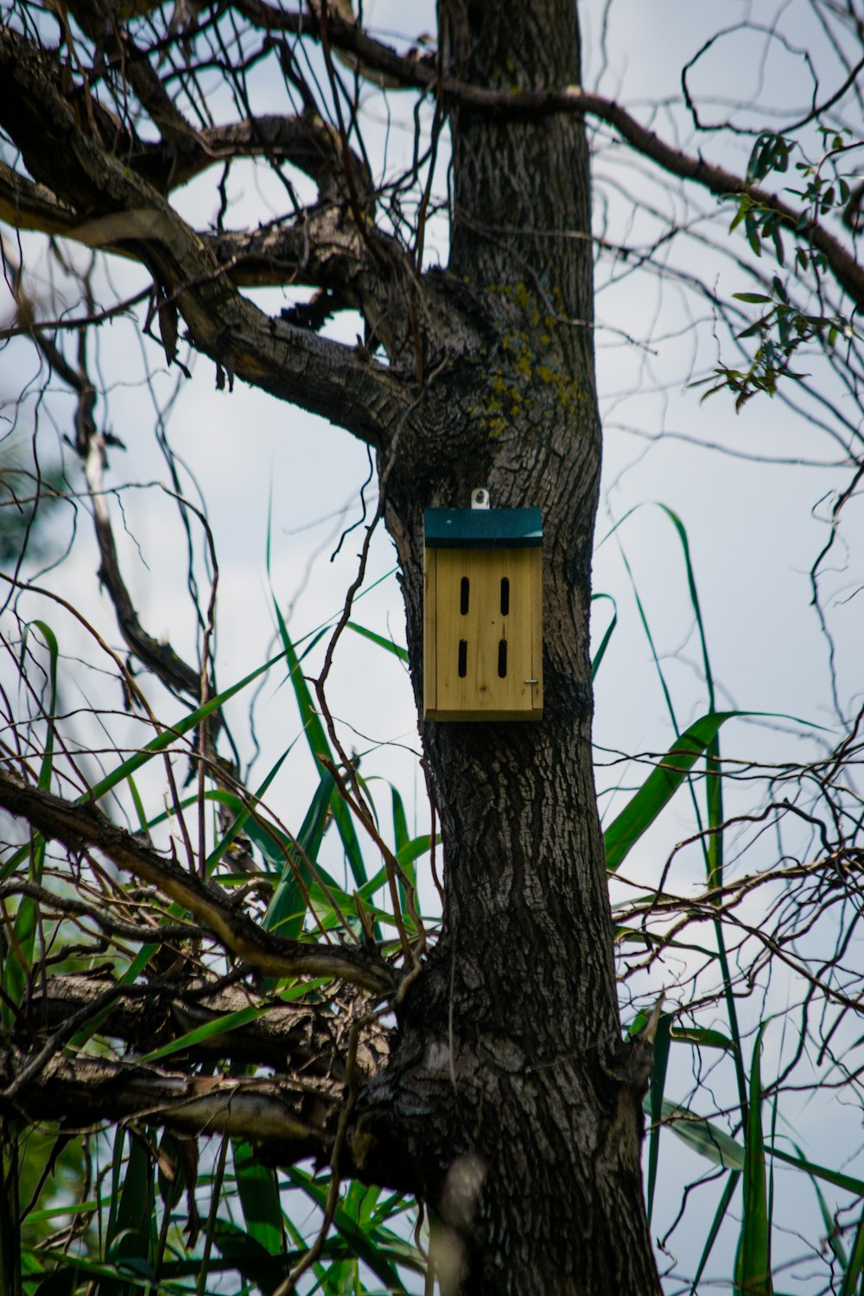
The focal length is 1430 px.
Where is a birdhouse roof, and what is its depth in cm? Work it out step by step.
Location: (482, 528)
Opposite edges: (424, 528), (542, 528)
Size in pixels = 542 - 424 = 118 px
Actual size ≈ 12.2 cm
Depth = focal length · actual size / size in pixels = 1430 · 12.2 / 118 = 147.8 cm
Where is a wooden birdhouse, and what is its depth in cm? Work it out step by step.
Location: (483, 616)
Opposite edges: (480, 720), (483, 492)
Size in pixels = √((483 - 480)² + (720 - 492)²) = 228 px
Actual size ≈ 23.5 cm
Depth = focal length · actual size / size in pixels = 1430 · 23.5 / 228 = 147.4 cm
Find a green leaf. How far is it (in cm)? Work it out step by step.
Location: (320, 752)
Opposite edges: (274, 599), (362, 884)
Size in pixels = √((362 - 274)² + (884 - 599)²) = 298 px
Actual size ≈ 35.3 cm
Depth = focal length · actual size / size in pixels = 1430 · 35.3 / 298 = 169.4 cm
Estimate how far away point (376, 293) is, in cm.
166.6
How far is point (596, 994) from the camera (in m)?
1.382
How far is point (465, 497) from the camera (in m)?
1.529
